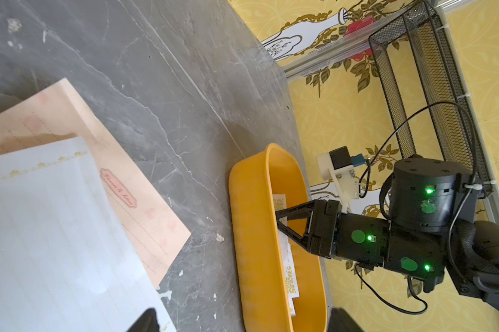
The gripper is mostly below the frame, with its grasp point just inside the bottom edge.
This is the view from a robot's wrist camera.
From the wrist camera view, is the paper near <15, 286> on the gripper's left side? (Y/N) Y
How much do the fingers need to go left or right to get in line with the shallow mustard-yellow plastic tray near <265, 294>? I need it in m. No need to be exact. 0.03 meters to the right
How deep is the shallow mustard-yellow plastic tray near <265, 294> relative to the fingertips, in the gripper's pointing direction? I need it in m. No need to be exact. about 0.13 meters
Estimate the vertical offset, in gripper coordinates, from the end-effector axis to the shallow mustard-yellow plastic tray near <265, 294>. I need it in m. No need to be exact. 0.13 meters down
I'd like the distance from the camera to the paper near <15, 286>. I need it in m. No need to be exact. about 0.12 meters
